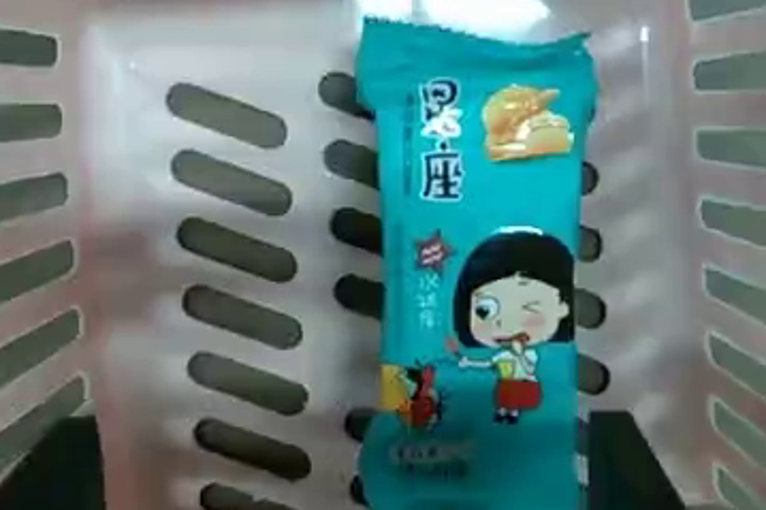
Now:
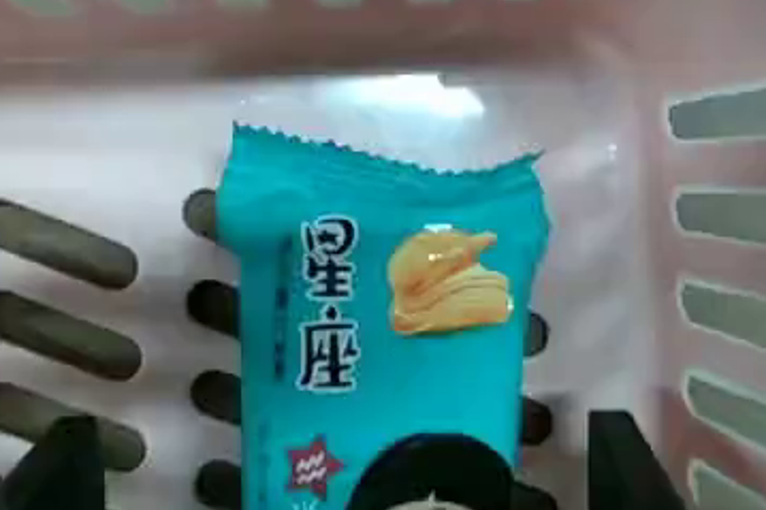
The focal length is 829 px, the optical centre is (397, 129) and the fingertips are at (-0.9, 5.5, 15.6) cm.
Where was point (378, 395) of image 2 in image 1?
[477, 204]
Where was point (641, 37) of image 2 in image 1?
out of view
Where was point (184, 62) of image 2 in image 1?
out of view
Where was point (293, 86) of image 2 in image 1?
out of view
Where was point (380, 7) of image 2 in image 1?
out of view
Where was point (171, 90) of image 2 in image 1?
out of view
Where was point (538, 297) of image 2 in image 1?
[591, 148]
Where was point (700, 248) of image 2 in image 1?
[708, 102]
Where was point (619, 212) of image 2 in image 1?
[651, 80]
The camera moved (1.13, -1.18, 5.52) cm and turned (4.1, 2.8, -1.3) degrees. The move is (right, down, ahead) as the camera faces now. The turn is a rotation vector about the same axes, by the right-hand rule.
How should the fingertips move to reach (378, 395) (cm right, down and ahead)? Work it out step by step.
Same point in image 1: (477, 204)
Lens distortion: small
Without the rotation = (477, 204) rotated by (-4.1, -2.8, 1.3) degrees = (434, 265)
Parallax in y = 265 - 395 = -130 px
Pixels from centre = 265 - 129 = 136 px
Depth = (focal length * move down - pixels from centre * move ahead) / parallax = (829 * (-1.18) - 136 * 5.52) / (-130) = (-978.22 - 750.72) / (-130) = -1728.94 / (-130) = 13.3 cm
Right of the camera = (x - centre x) * depth / focal length = (378 - 397) * 13.3 / 829 = -0.3 cm
Down from the camera = (y - centre y) * depth / focal length = (395 - 129) * 13.3 / 829 = 4.3 cm
From the fingertips = (right, down, depth) - fingertips = (-0.3, 4.3, 13.3) - (-0.9, 5.5, 15.6) = (0.6, -1.2, -2.3) cm
Between the fingers? maybe
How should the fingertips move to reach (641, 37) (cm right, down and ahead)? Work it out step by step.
Same point in image 1: out of view, so can't triangulate
Depth by eye: about 14.7 cm
Right of the camera = (x - centre x) * depth / focal length = (641 - 397) * 14.7 / 829 = 4.3 cm
Down from the camera = (y - centre y) * depth / focal length = (37 - 129) * 14.7 / 829 = -1.6 cm
From the fingertips = (right, down, depth) - fingertips = (4.3, -1.6, 14.7) - (-0.9, 5.5, 15.6) = (5.2, -7.1, -0.9) cm
Between the fingers? no
